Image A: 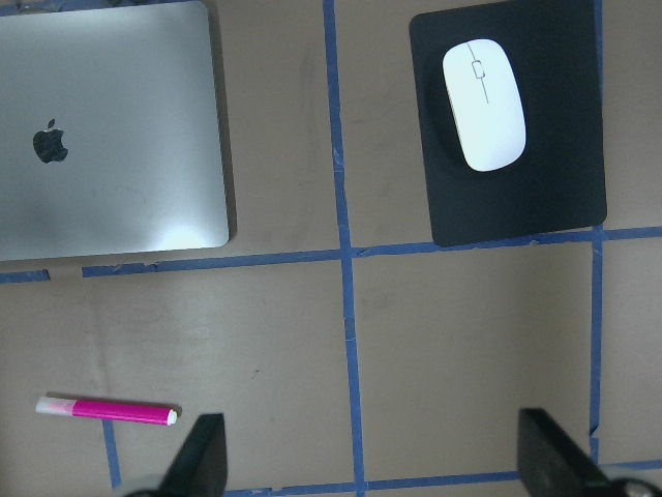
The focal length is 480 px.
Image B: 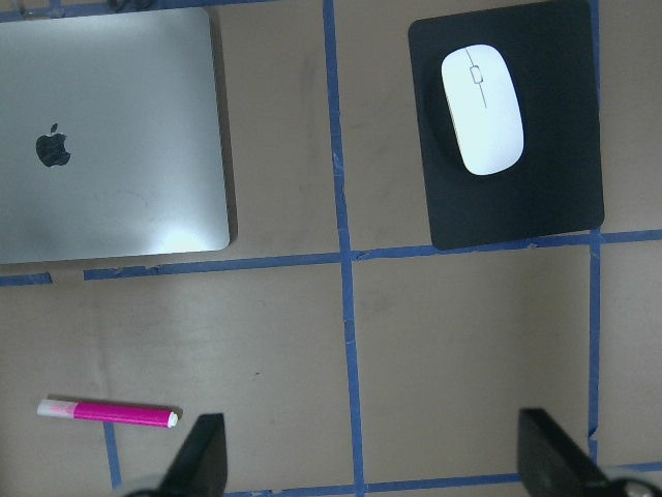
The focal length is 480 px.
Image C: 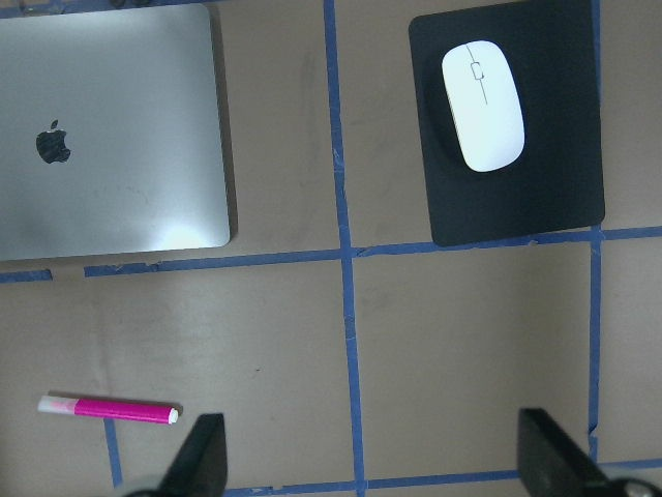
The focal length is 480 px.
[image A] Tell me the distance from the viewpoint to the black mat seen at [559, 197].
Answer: Around 44.5 centimeters.
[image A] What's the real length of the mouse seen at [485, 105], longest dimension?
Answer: I make the mouse seen at [485, 105] about 11.2 centimeters.
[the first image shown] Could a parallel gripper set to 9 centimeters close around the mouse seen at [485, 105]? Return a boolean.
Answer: True
